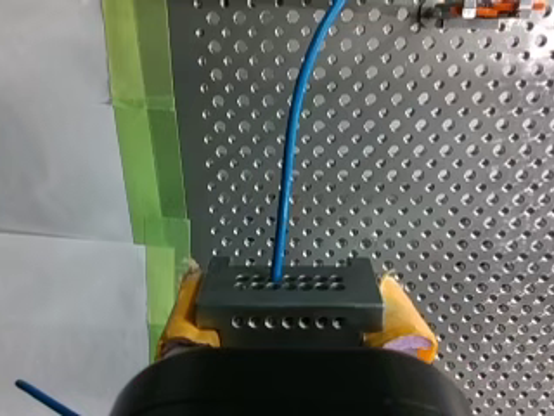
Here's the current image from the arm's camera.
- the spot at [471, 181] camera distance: 42 cm.
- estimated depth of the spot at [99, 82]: 42 cm.
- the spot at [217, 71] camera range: 41 cm.
